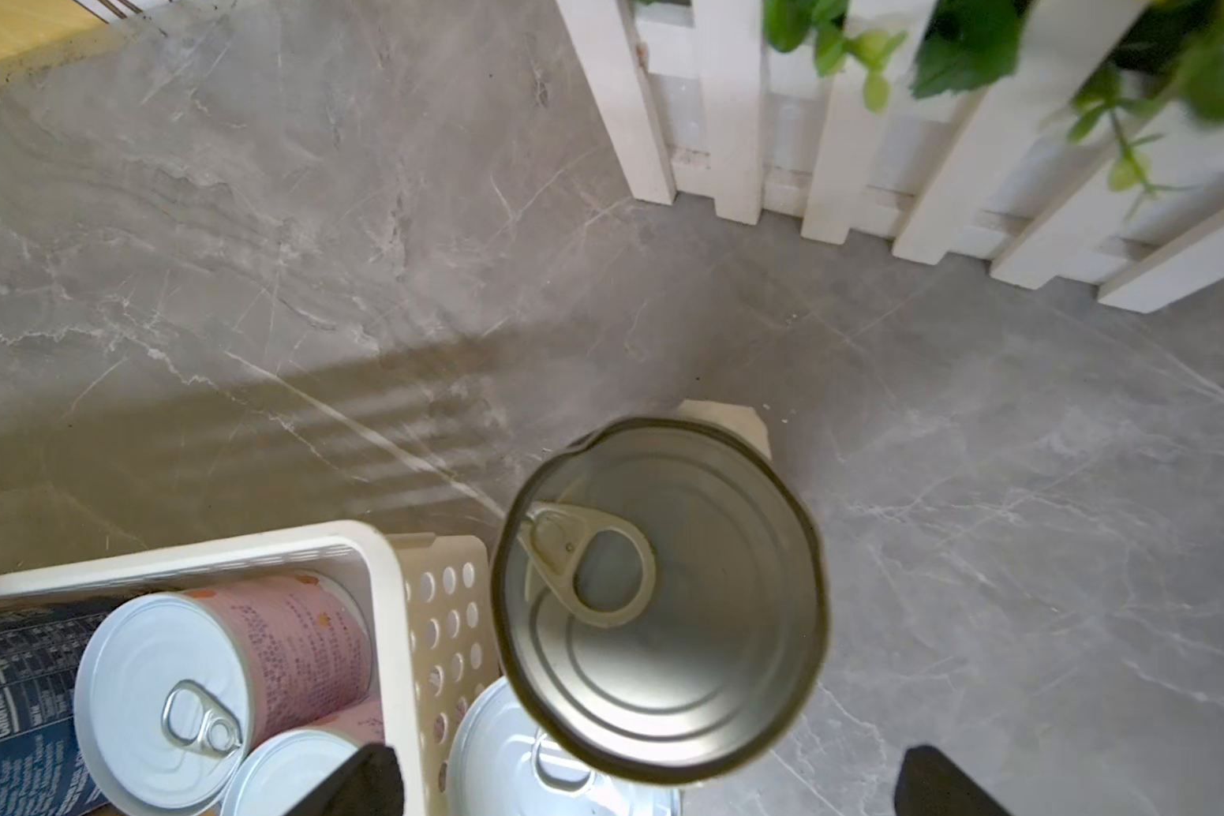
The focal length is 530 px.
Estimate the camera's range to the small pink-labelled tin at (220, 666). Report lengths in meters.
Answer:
Around 0.188 m
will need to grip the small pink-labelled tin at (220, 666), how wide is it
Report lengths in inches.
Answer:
Around 2.5 in
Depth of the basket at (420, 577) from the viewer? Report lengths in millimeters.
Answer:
Around 169 mm
